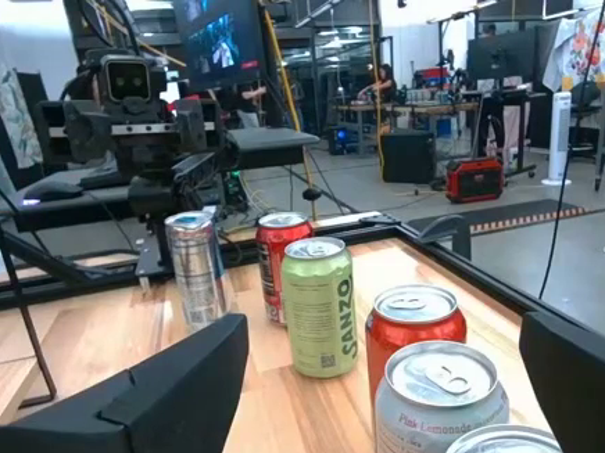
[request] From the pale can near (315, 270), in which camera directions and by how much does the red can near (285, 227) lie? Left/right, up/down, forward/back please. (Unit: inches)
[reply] Left: 1.6 inches, then up: 1.6 inches, then forward: 3.9 inches
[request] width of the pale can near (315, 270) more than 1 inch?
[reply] Yes
